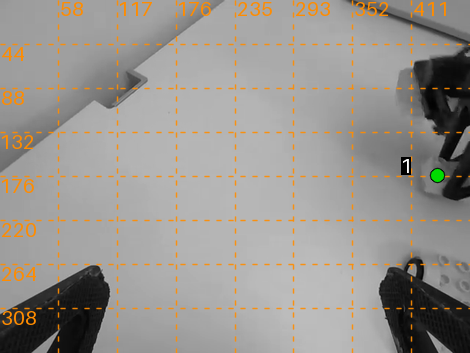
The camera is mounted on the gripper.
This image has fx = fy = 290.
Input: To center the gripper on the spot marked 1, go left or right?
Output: right
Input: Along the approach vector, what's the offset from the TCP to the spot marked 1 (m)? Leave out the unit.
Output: 0.183
